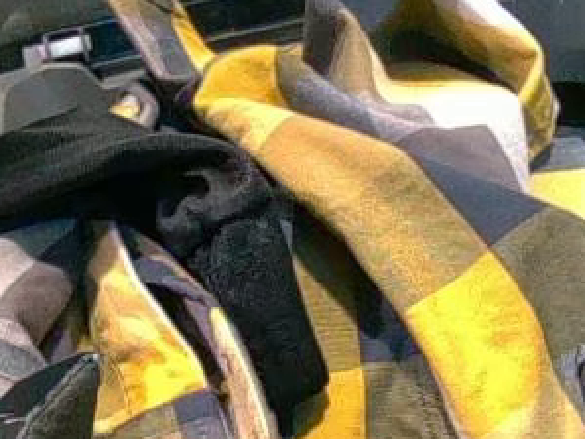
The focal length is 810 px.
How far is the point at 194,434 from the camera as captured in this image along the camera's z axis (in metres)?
0.174

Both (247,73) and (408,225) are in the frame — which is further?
(247,73)

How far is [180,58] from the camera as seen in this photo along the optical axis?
32.2cm

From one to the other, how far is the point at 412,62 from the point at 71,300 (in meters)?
0.148

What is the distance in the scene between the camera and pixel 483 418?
0.182m

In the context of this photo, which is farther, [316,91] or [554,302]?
[316,91]

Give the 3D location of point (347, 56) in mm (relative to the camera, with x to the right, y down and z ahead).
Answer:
(17, -50, 252)

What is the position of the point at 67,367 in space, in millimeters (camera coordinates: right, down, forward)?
(-30, 20, 103)

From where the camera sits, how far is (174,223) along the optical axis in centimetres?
19.6

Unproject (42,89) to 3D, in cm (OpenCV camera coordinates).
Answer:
(-15.7, -8.1, 49.8)

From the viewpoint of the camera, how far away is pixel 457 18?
0.883 ft

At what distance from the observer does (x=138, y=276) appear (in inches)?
7.72

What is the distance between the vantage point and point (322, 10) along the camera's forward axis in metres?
0.260

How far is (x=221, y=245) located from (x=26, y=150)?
2.71 inches

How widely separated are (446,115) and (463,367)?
0.270ft

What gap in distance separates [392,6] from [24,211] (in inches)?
5.72

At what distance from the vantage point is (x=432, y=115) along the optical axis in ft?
0.773

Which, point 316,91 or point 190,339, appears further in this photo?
point 316,91

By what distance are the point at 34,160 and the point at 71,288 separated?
0.037 metres

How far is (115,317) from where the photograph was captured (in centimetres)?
19.5

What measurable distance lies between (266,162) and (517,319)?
0.079 meters
